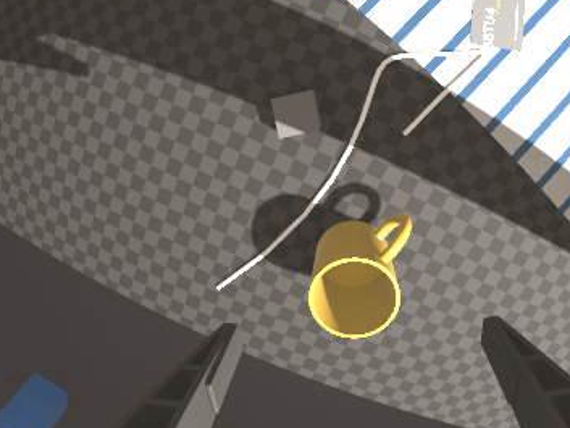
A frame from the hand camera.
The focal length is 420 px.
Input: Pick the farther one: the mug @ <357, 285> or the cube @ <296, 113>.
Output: The mug.
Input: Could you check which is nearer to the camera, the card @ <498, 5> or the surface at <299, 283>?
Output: The card @ <498, 5>.
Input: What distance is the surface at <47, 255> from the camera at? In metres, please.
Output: About 1.453 m.
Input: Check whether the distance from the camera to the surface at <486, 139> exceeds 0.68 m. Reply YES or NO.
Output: NO.
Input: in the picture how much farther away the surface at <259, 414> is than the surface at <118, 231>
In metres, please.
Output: About 1.075 m.
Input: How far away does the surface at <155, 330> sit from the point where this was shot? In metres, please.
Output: About 1.470 m.
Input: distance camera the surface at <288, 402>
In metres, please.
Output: About 1.490 m.
